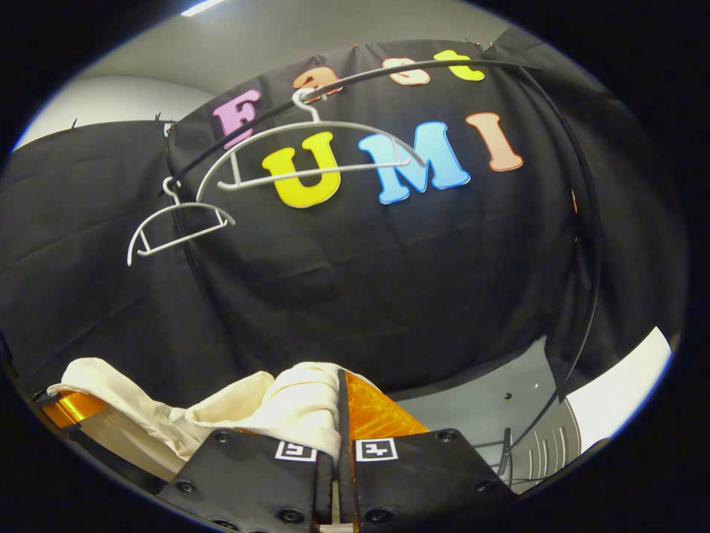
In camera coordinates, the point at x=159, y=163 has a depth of 75.5 cm.
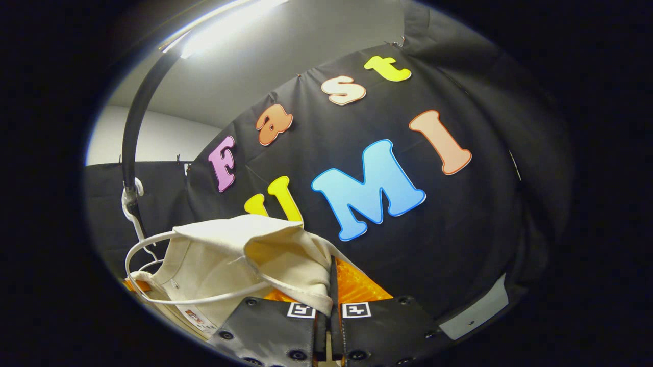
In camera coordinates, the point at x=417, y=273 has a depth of 52.7 cm.
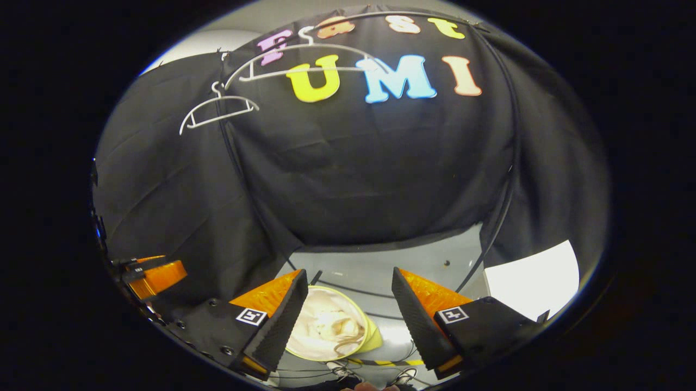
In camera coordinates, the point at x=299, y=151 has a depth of 93.5 cm.
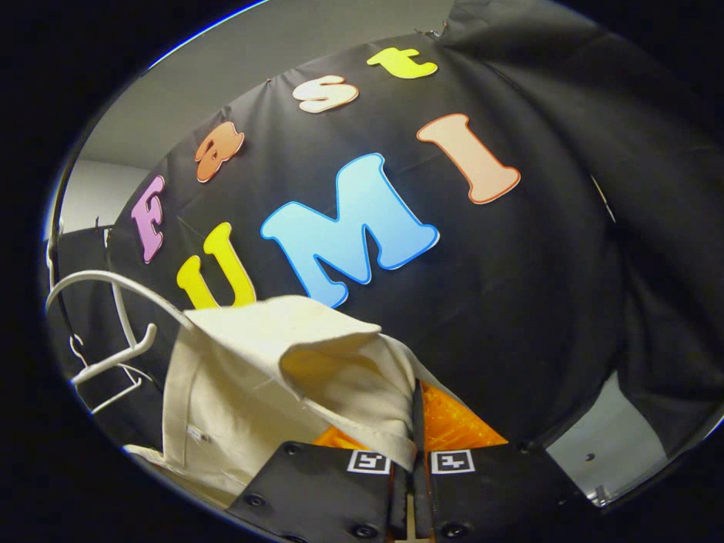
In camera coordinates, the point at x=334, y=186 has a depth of 56.8 cm.
